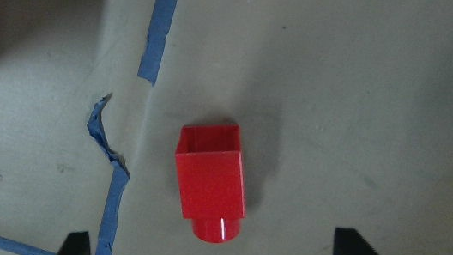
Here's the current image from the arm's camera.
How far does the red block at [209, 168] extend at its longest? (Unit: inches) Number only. 2.3
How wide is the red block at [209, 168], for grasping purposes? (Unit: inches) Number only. 1.2
